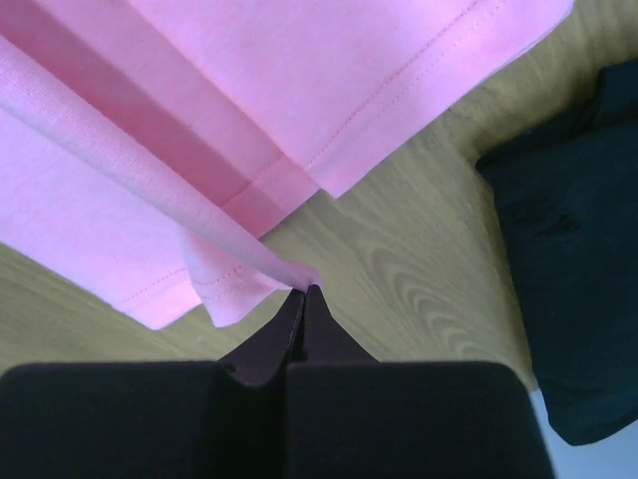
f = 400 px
For the point at (295, 293) versus the point at (602, 261), the deeper object is the point at (602, 261).
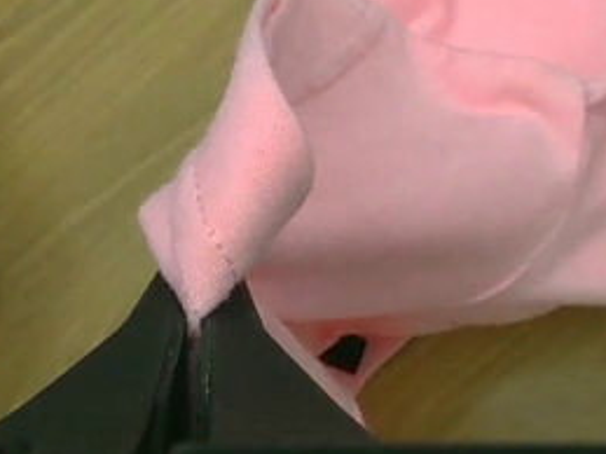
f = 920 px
For the point at (237, 207) versus the point at (8, 92), the deeper object is the point at (8, 92).
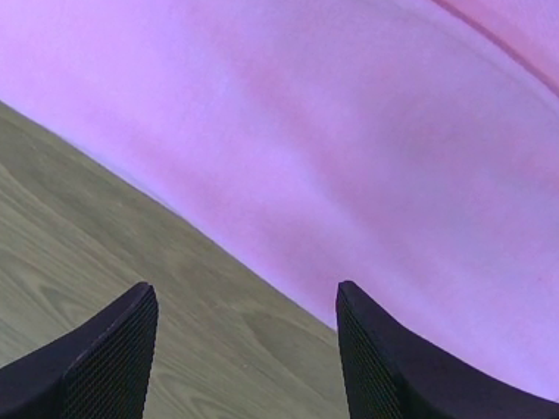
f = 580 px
For the point at (503, 225) versus the point at (256, 271), the deeper object is the point at (256, 271).
